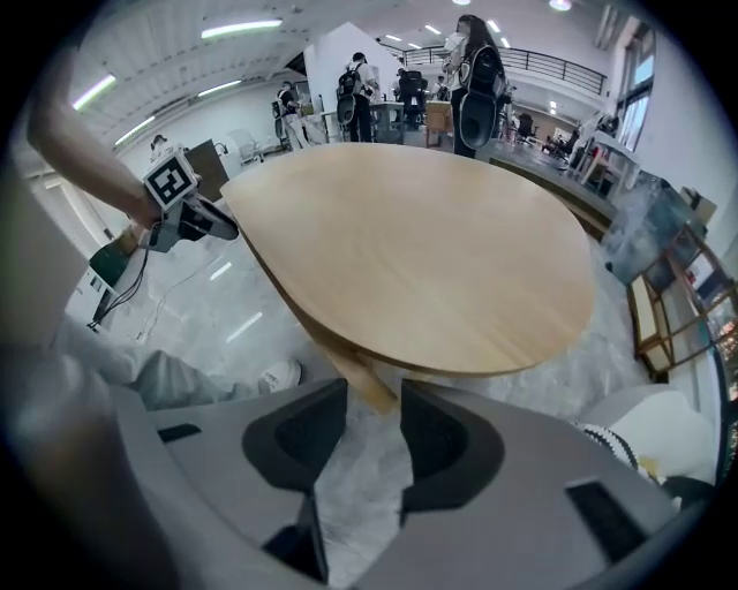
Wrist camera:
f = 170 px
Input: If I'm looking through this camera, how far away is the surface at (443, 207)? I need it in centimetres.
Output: 16.9
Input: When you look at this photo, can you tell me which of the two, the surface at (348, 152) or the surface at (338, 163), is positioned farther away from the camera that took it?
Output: surface at (348, 152)
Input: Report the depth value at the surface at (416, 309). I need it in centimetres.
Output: 9.9
